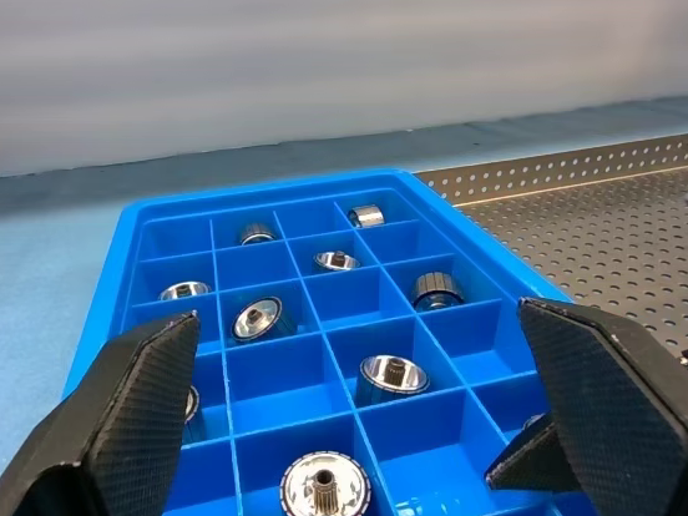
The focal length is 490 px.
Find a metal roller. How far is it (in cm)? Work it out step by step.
Location: (324, 490)
Endpoints: (281, 500), (369, 500)
Size in the image = 369 - 281 = 88 px
True size ~ 3.2 cm
Depth = focal length * true size / size in the image = 490 * 3.2 / 88 = 17.8 cm
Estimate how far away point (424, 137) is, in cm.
65.4
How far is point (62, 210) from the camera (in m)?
0.501
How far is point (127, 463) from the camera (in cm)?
6.8
